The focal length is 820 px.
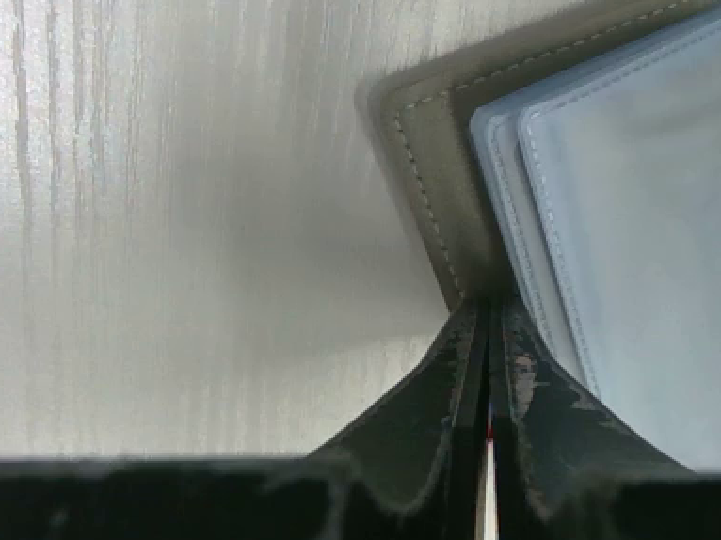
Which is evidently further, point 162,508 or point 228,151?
point 228,151

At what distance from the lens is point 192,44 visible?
0.411ft

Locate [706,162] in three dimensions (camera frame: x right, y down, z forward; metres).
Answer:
(0.063, -0.019, 0.139)

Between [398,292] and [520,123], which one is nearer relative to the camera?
[520,123]

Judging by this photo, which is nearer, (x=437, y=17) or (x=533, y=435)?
(x=533, y=435)

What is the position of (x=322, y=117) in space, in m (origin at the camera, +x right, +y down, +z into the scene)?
(-0.006, -0.025, 0.132)

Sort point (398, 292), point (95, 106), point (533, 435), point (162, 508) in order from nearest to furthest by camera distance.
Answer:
point (162, 508) < point (533, 435) < point (95, 106) < point (398, 292)

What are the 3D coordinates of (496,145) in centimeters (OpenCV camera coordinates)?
(2.2, -2.0, 13.1)

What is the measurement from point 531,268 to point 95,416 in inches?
3.08

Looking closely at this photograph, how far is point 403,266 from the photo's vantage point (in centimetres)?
14.6

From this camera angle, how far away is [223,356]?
14.8 cm

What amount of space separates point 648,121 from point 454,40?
0.036m

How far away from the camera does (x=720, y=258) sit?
146mm

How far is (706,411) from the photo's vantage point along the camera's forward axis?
0.158 m

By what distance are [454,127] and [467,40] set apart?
0.015m

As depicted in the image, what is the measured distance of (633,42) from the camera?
133 millimetres

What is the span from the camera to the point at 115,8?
122 millimetres

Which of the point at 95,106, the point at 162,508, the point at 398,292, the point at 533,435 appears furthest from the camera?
the point at 398,292

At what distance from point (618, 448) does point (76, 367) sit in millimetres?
97

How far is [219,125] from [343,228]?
0.087 feet

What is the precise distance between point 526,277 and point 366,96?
4.2 cm

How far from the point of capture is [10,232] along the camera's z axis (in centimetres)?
13.3

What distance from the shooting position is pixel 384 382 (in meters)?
0.155
